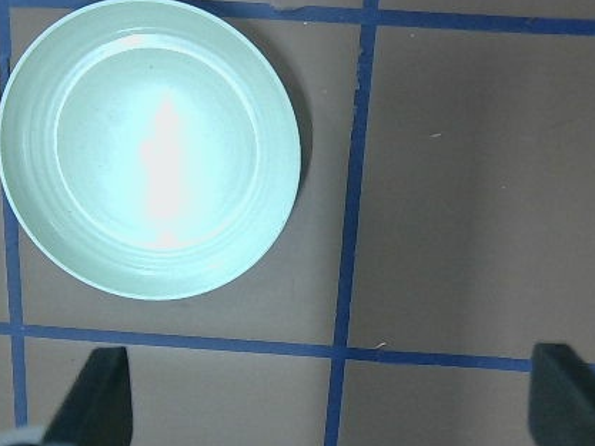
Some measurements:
In the wrist camera view, aligning the jaws with the plate @ (150, 153) takes a move of 4.1 in left and 0.3 in up.
Ignoring sideways offset, the plate @ (150, 153) is ahead of the fingertips along the tool axis by 11.5 in.
